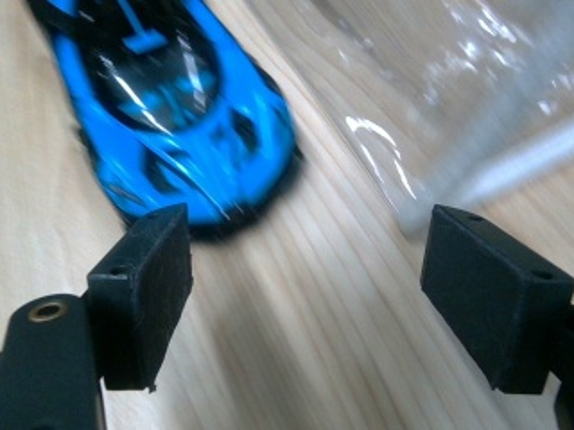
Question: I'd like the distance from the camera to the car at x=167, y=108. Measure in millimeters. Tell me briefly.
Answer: Looking through the camera, the car at x=167, y=108 is about 126 millimeters away.

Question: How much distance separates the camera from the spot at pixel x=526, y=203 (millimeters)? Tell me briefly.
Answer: Along the camera's viewing axis, the spot at pixel x=526, y=203 is 140 millimeters out.

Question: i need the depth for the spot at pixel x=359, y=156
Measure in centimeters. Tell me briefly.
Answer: The depth of the spot at pixel x=359, y=156 is 14.9 centimeters.

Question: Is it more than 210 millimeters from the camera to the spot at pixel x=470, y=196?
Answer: Nope.

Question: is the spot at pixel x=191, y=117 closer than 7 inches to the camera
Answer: Yep.

